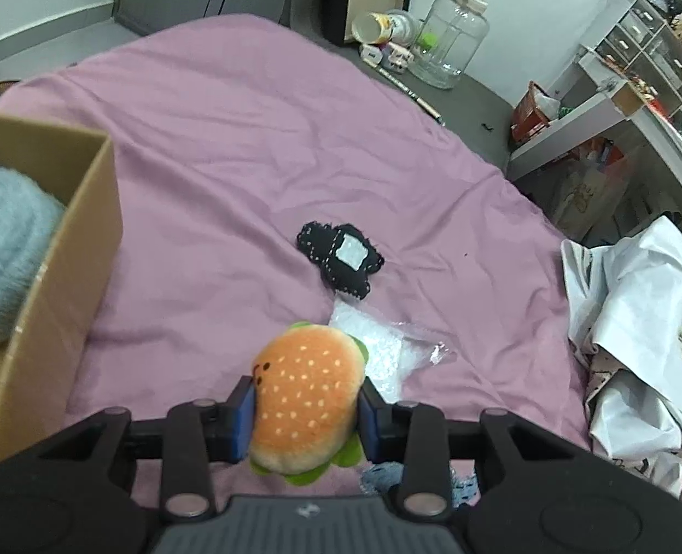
(1) the depth at the spot at pixel (561, 286) in cm? Leave out the unit.
Solution: 42.8
(2) How far does the spot at pixel (117, 23) lie from the point of view of this shot in cm? Leave out the unit.
Solution: 113.5
(3) Roughly how far is the spot at pixel (83, 140) from the spot at pixel (79, 29) in the actual scene in cm? Leave out the unit.
Solution: 144.2
(4) camera to the spot at pixel (79, 29) distance pls
Report lengths in cm. Leave out the unit.
Solution: 103.0
(5) When you look at this photo, can you tell me which of the two, the spot at pixel (438, 496) or the spot at pixel (12, 162), is positioned farther away from the camera that took it?
Solution: spot at pixel (12, 162)
(6) Camera-to-spot at pixel (59, 139) range in cm? Leave out the unit.
Solution: 15.7
